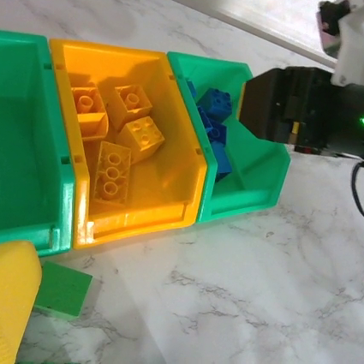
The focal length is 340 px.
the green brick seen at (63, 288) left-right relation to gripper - Left
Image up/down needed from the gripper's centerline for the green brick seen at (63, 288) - Down
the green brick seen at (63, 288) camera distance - 251 mm
